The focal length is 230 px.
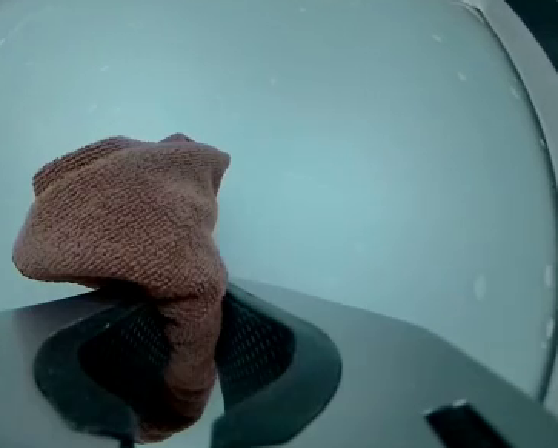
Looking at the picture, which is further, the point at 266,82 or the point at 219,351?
the point at 266,82

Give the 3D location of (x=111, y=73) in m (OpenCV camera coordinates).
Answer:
(-0.147, -0.137, 0.145)

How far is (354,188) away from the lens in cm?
14.9

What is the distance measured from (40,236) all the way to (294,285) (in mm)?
116

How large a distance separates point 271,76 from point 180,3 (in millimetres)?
181

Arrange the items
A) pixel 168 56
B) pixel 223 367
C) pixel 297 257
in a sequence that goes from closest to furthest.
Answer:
pixel 223 367, pixel 297 257, pixel 168 56

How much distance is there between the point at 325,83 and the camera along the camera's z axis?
0.169 meters

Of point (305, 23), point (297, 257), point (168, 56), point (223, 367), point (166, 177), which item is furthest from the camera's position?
point (305, 23)

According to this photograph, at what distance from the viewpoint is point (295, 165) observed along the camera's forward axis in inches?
5.77

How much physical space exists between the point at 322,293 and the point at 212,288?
0.219 feet

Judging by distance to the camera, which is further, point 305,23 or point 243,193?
point 305,23

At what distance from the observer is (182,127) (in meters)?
0.141

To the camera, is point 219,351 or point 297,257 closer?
point 219,351

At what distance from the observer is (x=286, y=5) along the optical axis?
0.653 ft

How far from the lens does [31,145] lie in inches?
4.51

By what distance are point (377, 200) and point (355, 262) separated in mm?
40

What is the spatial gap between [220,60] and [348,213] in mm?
156

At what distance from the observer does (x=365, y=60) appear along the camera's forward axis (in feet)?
0.605

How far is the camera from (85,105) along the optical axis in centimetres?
13.2

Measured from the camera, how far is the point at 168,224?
6.7cm

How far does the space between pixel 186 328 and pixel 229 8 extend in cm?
29.7

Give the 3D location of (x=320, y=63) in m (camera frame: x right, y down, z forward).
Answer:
(0.044, -0.131, 0.175)

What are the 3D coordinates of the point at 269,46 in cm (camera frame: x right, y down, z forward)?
(0.2, -15.5, 17.4)
